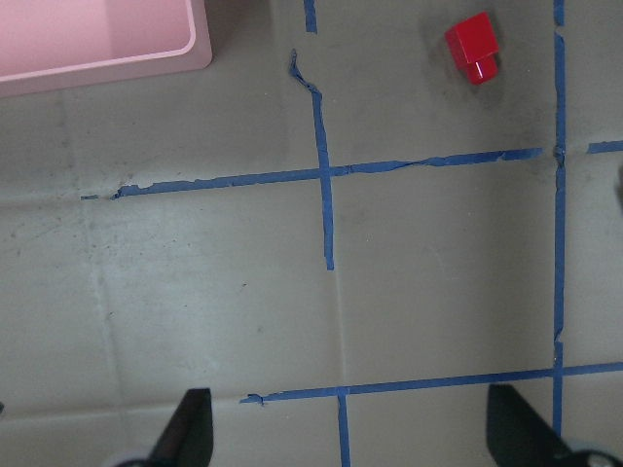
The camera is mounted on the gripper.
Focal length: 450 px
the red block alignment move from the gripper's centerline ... right 0.13 m, up 0.20 m
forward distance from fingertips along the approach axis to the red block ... 0.27 m
